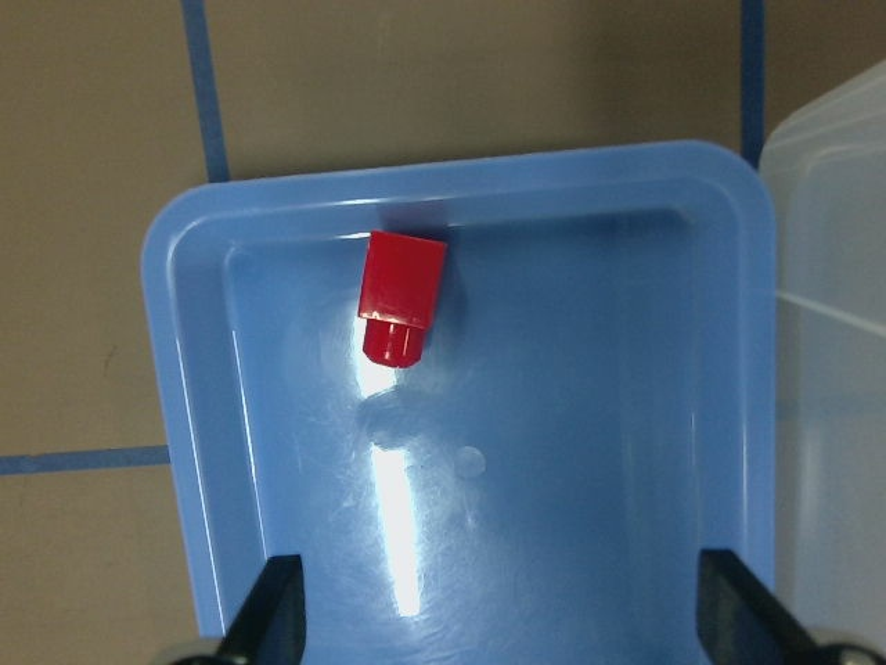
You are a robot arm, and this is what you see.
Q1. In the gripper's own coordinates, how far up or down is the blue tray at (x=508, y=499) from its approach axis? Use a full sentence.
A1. For the arm to point straight at the blue tray at (x=508, y=499), its up/down shift in the gripper's own frame is 1.6 inches down.

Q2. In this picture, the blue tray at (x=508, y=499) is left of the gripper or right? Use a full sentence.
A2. The lateral correction needed for the blue tray is to the right.

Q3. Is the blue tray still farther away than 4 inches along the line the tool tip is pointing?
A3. Yes

